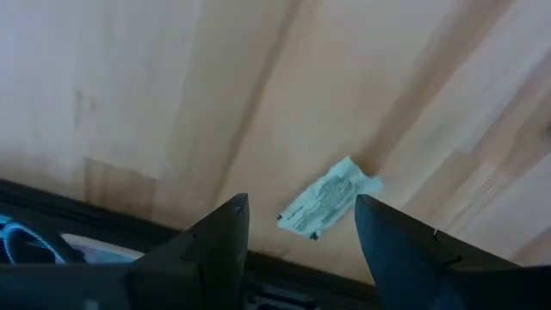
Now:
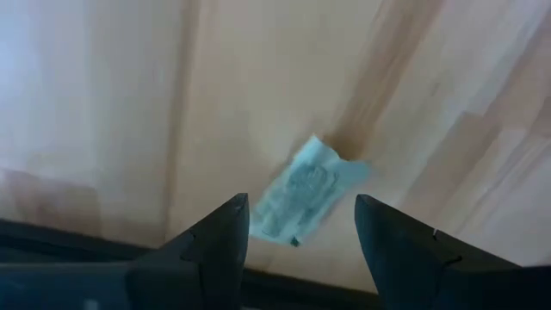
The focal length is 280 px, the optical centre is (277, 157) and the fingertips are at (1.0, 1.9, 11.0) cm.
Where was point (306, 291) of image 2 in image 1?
[316, 277]
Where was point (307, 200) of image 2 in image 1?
[333, 203]
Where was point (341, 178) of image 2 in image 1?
[360, 189]
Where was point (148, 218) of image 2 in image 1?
[194, 208]
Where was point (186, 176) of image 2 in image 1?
[236, 179]
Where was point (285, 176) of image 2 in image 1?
[319, 184]
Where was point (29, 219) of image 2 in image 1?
[92, 200]
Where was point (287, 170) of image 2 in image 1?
[322, 179]
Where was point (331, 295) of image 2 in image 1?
[336, 282]
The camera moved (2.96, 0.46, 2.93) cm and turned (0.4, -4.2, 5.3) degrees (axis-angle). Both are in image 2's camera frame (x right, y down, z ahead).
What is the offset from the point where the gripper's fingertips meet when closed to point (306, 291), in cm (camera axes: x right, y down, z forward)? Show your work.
In image 1: (316, 277)
Lens distortion: small
Without the rotation = (316, 277) rotated by (-0.4, 4.2, -5.3) degrees = (349, 276)
Shift in x = 349 − 306 = 43 px
Pixels from centre = 349 − 277 = 72 px
Depth = (focal length × move right − pixels from centre × move ahead) / shift = (280 × 2.96 − 72 × 2.93) / 43 = (828.8 − 210.96) / 43 = 617.84 / 43 = 14.4 cm
Right of the camera = (x − centre x) × depth / focal length = (306 − 277) × 14.4 / 280 = 1.5 cm
Down from the camera = (y − centre y) × depth / focal length = (291 − 157) × 14.4 / 280 = 6.9 cm
Offset = (right, down, depth) − fingertips = (1.5, 6.9, 14.4) − (1.0, 1.9, 11.0) = (0.5, 5.0, 3.4) cm
Is that point where the fingertips would close? no
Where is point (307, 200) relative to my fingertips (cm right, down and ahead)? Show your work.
In image 1: (333, 203)
Lens distortion: small
Without the rotation = (333, 203) rotated by (-0.4, 4.2, -5.3) degrees = (359, 199)
Shift in x = 359 − 307 = 52 px
Pixels from centre = 359 − 277 = 82 px
Depth = (focal length × move right − pixels from centre × move ahead) / shift = (280 × 2.96 − 82 × 2.93) / 52 = (828.8 − 240.26) / 52 = 588.54 / 52 = 11.3 cm
Right of the camera = (x − centre x) × depth / focal length = (307 − 277) × 11.3 / 280 = 1.2 cm
Down from the camera = (y − centre y) × depth / focal length = (200 − 157) × 11.3 / 280 = 1.7 cm
Offset = (right, down, depth) − fingertips = (1.2, 1.7, 11.3) − (1.0, 1.9, 11.0) = (0.2, -0.2, 0.3) cm
Is that point where the fingertips would close? yes
